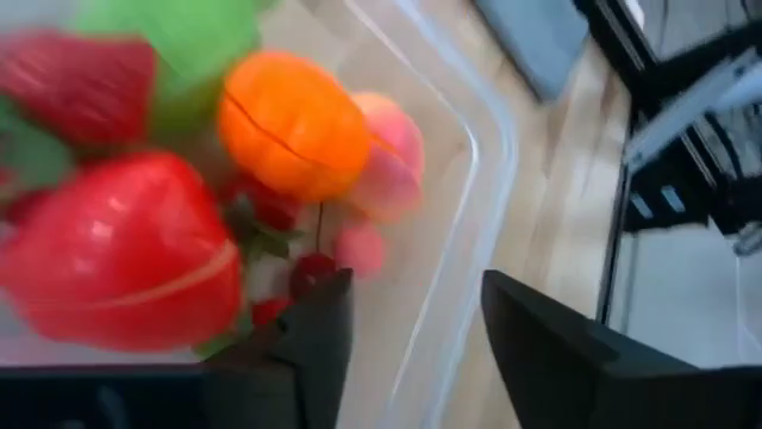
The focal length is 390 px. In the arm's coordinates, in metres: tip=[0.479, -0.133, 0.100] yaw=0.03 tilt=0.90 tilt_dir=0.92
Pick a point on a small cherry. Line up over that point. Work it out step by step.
Small cherry: at (312, 273)
Where the gripper would land: (293, 305)
Error right in the image: about 0.003 m
Error up in the image: about 0.013 m
Image right, in the arm's axes = (cos(yaw), sin(yaw)) = (cos(0.03), sin(0.03)) = (1.000, 0.030)
Image up, in the arm's axes = (-sin(yaw), cos(yaw)) = (-0.030, 1.000)
Move = error right * image right + error up * image up = 0.003 * (1.000, 0.030) + 0.013 * (-0.030, 1.000) = (0.003, 0.013) m
New position = tip + move = (0.479, -0.133) + (0.003, 0.013) = (0.482, -0.120) m
Distance to move = sqrt(0.003^2 + 0.013^2) = 0.013 m
Already lined up (within 0.02 m)? 0.013 < 0.02, so yes
